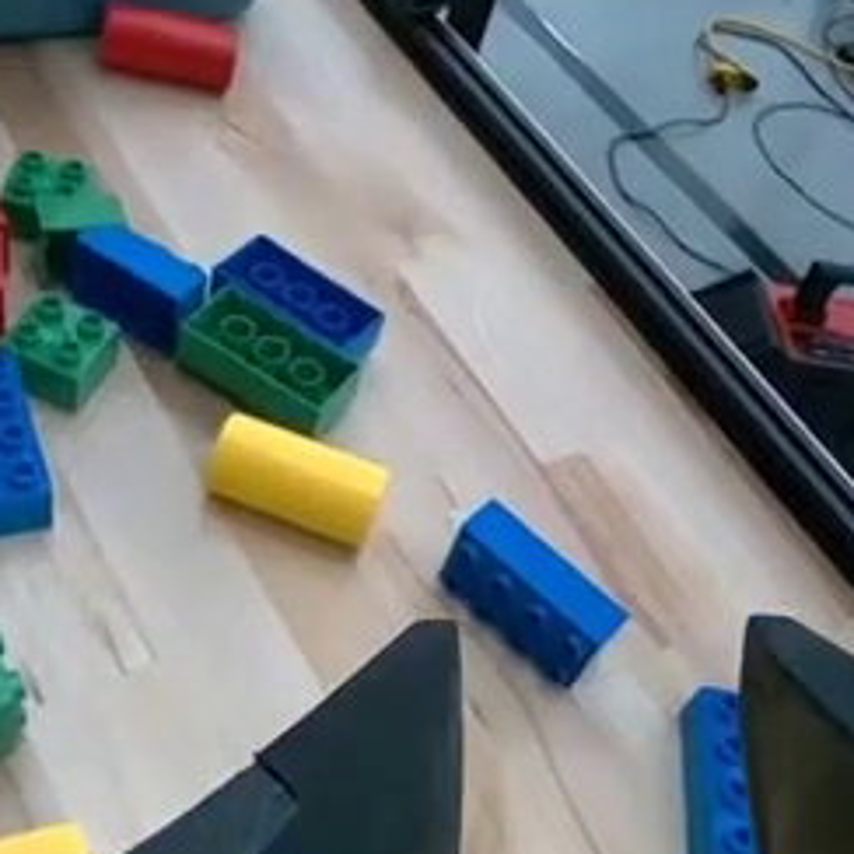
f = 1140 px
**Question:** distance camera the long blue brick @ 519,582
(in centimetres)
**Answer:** 39.2 centimetres

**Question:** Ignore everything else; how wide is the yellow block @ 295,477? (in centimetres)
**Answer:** 3.1 centimetres

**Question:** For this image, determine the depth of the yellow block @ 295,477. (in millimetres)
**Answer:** 397 millimetres

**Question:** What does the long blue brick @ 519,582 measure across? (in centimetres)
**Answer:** 3.6 centimetres

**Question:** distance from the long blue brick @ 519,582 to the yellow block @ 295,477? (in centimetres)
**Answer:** 8.6 centimetres

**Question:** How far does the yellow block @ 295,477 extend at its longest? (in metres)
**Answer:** 0.059 metres

